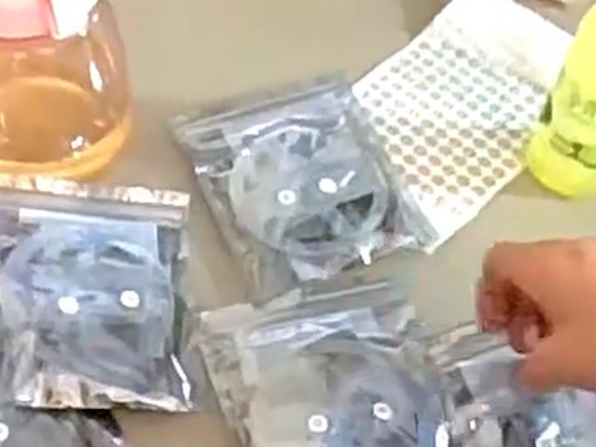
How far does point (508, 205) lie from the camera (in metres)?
0.679

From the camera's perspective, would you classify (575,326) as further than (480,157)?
No

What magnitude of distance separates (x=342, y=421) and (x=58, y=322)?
6.51 inches

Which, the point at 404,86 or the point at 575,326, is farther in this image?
the point at 404,86

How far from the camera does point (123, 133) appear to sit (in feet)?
2.094

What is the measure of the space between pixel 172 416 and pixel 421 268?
18.3cm

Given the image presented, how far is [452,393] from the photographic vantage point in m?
0.581

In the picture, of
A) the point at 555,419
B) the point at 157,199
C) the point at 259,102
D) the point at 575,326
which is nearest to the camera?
the point at 575,326

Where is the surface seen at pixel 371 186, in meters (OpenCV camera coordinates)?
(0.046, -0.023, 0.652)

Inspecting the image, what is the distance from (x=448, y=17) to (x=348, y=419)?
1.140 feet

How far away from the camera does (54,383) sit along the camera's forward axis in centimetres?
53.8

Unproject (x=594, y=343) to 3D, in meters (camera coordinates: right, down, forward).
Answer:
(0.138, 0.056, 0.484)

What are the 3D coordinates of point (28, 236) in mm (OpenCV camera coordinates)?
(-158, 8, 591)

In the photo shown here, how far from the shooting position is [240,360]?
582 millimetres

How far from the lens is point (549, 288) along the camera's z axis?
0.500 m

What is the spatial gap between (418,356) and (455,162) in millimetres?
161

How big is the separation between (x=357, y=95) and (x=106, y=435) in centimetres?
30.7

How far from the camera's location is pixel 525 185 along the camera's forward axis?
687mm

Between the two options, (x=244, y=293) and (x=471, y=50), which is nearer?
(x=244, y=293)

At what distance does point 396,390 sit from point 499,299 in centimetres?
7.7

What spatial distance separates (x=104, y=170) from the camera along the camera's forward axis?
2.064 feet

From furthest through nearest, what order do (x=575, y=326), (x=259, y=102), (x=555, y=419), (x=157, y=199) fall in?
(x=259, y=102) > (x=157, y=199) > (x=555, y=419) > (x=575, y=326)

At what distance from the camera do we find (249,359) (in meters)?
0.583
